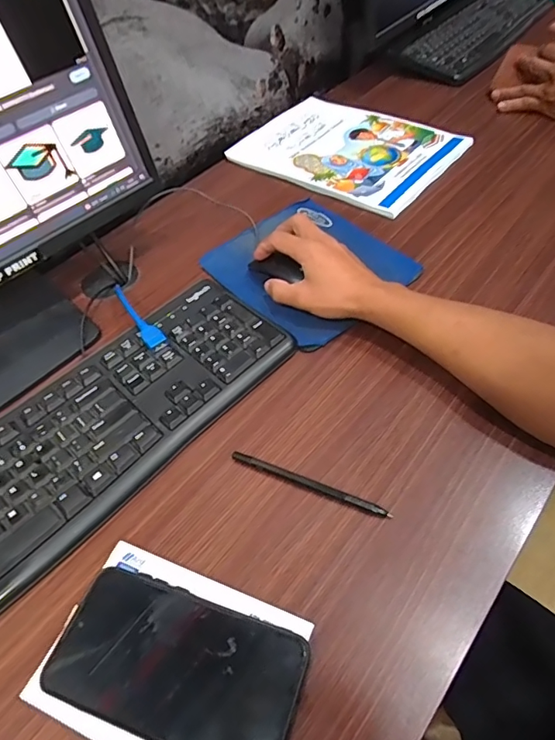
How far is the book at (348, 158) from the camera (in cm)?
69.3
